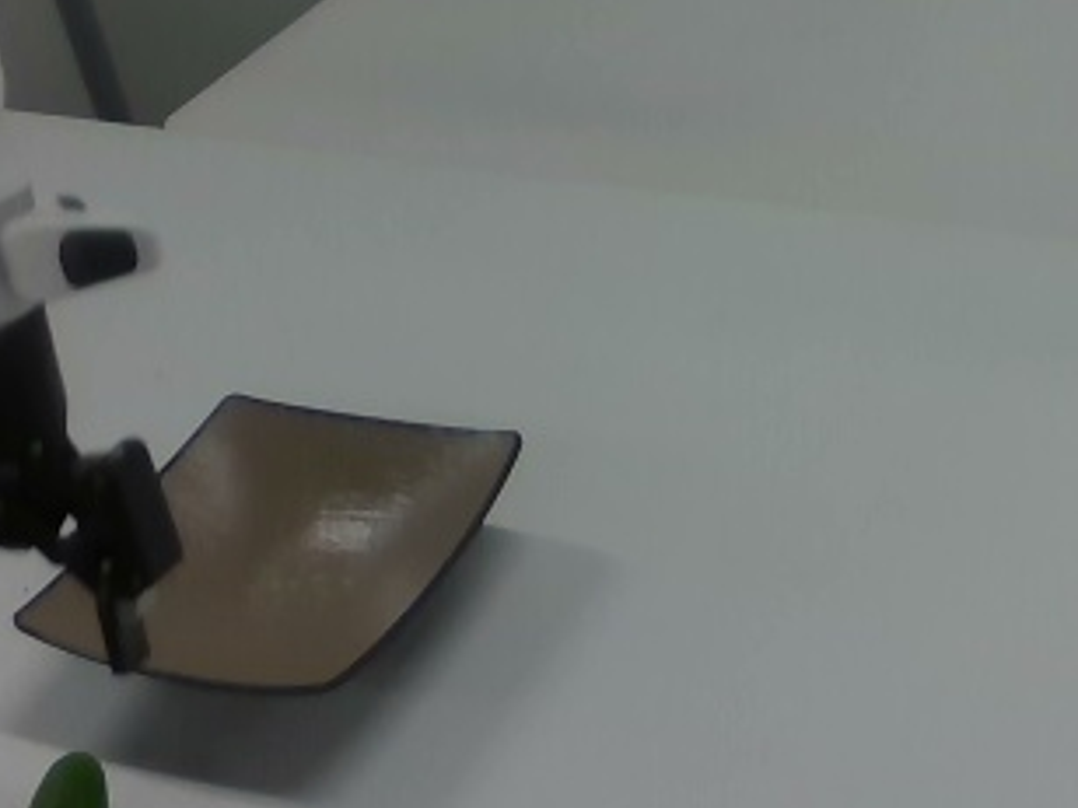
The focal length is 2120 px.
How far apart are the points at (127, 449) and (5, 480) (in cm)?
5.4
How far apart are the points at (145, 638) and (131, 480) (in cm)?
8.1
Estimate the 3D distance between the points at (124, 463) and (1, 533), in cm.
6.9
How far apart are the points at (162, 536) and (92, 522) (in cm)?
3.3
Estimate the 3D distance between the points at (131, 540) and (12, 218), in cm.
14.4
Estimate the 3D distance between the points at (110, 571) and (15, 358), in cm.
10.3
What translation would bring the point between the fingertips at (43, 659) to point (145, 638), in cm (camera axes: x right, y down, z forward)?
5.0, -1.2, -1.9
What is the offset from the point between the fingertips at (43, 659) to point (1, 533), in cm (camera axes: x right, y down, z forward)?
-0.8, -6.0, -3.7
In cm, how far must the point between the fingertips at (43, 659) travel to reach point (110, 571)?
7.3
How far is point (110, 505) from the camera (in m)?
0.89
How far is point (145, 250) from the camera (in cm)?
89.4
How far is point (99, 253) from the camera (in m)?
0.88
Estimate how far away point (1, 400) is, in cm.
87.5
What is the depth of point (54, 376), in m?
0.90
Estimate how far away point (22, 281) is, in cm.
86.4
